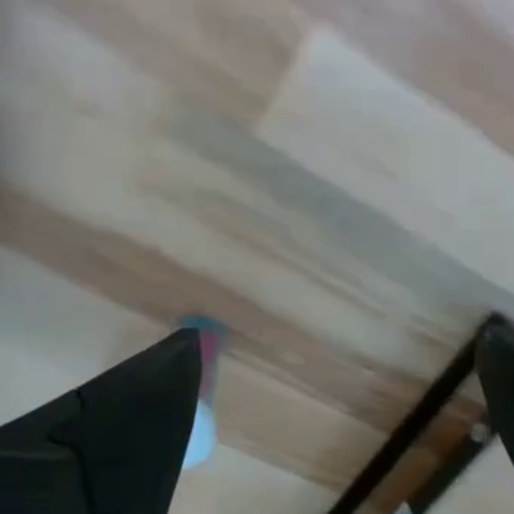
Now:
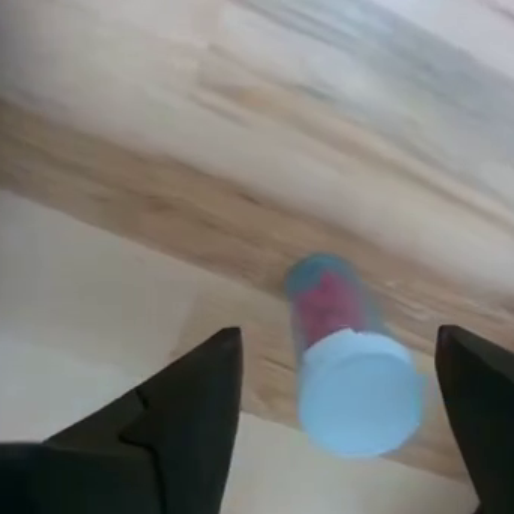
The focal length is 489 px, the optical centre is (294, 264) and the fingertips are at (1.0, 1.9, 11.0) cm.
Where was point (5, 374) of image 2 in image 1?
out of view
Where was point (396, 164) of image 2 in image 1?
[277, 254]
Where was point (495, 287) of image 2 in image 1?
[352, 348]
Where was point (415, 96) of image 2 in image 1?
[291, 209]
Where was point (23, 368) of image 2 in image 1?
out of view
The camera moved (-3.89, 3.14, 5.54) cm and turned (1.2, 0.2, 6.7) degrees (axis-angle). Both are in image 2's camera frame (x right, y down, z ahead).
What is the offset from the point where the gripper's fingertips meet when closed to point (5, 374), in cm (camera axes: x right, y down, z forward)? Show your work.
Match in image 1: out of view, so can't triangulate
Depth by eye ≈ 16.2 cm
Right of the camera = (x − centre x) × depth ÷ focal length = (5 − 294) × 16.2 ÷ 489 = -9.6 cm
Down from the camera = (y − centre y) × depth ÷ focal length = (374 − 264) × 16.2 ÷ 489 = 3.6 cm
Offset = (right, down, depth) − fingertips = (-9.6, 3.6, 16.2) − (1.0, 1.9, 11.0) = (-10.6, 1.7, 5.2) cm
Between the fingers? no
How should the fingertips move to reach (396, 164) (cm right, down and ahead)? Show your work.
Match in image 1: (277, 254)
Lens distortion: small
Corrected for the turn = (277, 254) rotated by (-1.2, -0.2, -6.7) degrees = (275, 266)
Parallax in x = 275 − 396 = -121 px
Pixels from centre = 275 − 294 = -19 px
Depth = (focal length × move right − pixels from centre × move ahead) ÷ parallax = (489 × (-3.89) − (-19) × 5.54) ÷ (-121) = (-1902.21 − (-105.26)) ÷ (-121) = -1796.95 ÷ (-121) = 14.9 cm
Right of the camera = (x − centre x) × depth ÷ focal length = (396 − 294) × 14.9 ÷ 489 = 3.1 cm
Down from the camera = (y − centre y) × depth ÷ focal length = (164 − 264) × 14.9 ÷ 489 = -3.0 cm
Offset = (right, down, depth) − fingertips = (3.1, -3.0, 14.9) − (1.0, 1.9, 11.0) = (2.1, -4.9, 3.9) cm
Between the fingers? no
